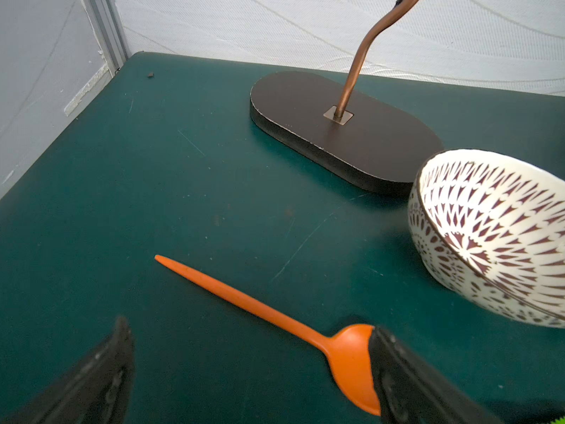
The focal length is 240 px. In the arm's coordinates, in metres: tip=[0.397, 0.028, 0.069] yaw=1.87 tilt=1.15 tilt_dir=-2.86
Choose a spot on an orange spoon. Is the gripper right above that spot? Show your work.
Orange spoon: pixel (266, 311)
Going straight down, the gripper lands at: (249, 362)
Offset right in the image ≈ 0.011 m
Offset up in the image ≈ 0.026 m
Image right, in the arm's axes = (cos(yaw), sin(yaw)) = (cos(1.87), sin(1.87)) = (-0.295, 0.956)
Image up, in the arm's axes = (-sin(yaw), cos(yaw)) = (-0.956, -0.295)
Move = offset right × image right + offset up × image up = 0.011 × (-0.295, 0.956) + 0.026 × (-0.956, -0.295) = (-0.028, 0.003) m
Goal = tip + move = (0.397, 0.028) + (-0.028, 0.003) = (0.369, 0.031) m
Distance to move = √((-0.028)² + 0.003²) = 0.028 m
Lined up (within 0.02 m)? 0.028 ≥ 0.02, so no
